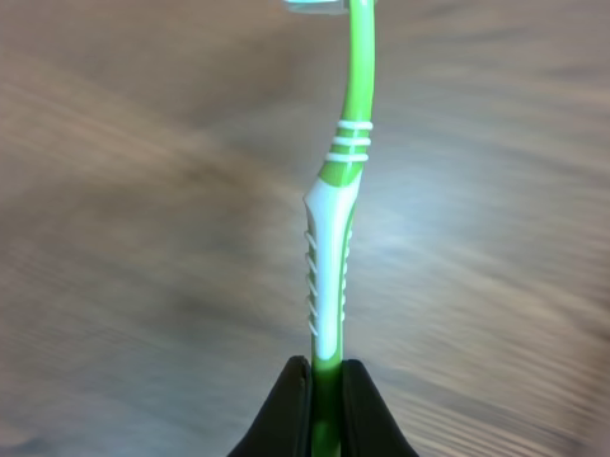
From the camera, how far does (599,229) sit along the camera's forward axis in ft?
0.719

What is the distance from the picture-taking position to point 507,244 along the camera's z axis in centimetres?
21.6

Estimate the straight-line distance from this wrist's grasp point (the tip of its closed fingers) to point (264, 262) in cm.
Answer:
11.8

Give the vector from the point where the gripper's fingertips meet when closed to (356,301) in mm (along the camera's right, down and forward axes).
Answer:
(22, 4, 116)

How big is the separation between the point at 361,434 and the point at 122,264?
0.174 meters

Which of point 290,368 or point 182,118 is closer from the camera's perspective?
point 290,368

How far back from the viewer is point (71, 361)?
0.204 m

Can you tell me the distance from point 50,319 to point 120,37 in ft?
0.460

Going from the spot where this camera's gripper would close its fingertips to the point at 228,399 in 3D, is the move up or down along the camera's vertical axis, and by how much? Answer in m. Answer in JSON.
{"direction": "down", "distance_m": 0.051}

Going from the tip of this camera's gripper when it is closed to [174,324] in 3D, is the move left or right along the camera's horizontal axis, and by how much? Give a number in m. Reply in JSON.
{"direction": "left", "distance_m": 0.069}

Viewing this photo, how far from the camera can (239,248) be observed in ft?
0.683

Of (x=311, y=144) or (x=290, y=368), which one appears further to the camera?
(x=311, y=144)

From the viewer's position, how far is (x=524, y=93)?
217 mm

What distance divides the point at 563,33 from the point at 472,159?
9.0 cm

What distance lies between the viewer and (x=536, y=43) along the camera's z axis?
218 mm

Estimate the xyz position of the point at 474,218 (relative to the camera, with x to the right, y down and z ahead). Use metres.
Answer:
(0.091, -0.005, 0.215)

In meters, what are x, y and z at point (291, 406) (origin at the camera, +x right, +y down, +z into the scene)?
(-0.002, 0.030, 0.070)

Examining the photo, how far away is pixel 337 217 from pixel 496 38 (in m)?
0.191

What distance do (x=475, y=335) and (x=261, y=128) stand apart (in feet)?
0.513

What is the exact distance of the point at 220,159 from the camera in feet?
0.683

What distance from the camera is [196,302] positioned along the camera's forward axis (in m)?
0.207

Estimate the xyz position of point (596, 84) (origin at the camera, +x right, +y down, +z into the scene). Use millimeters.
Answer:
(163, -81, 220)

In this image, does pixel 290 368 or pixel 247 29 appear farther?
pixel 247 29

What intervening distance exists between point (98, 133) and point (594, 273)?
271 mm

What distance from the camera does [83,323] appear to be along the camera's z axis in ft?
0.670
